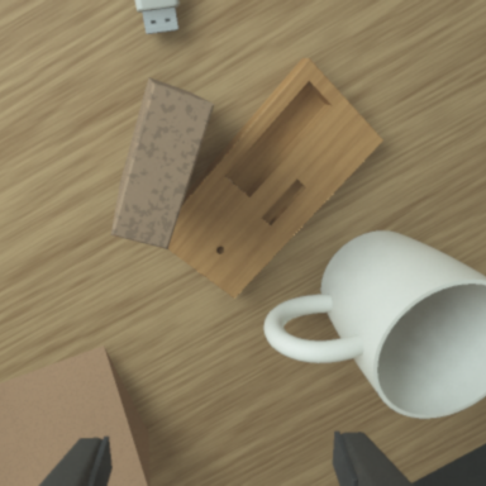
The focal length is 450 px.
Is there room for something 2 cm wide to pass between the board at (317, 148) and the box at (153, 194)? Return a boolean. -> False
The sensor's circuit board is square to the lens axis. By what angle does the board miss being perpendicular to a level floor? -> 65°.
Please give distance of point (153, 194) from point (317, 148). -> 11 cm.
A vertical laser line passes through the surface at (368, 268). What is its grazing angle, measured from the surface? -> 3°.
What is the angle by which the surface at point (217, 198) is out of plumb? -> 90°.
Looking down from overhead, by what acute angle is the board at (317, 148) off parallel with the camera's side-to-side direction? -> 47°.
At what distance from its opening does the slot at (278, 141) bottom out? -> 1 cm.
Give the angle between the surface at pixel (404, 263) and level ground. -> 88°.
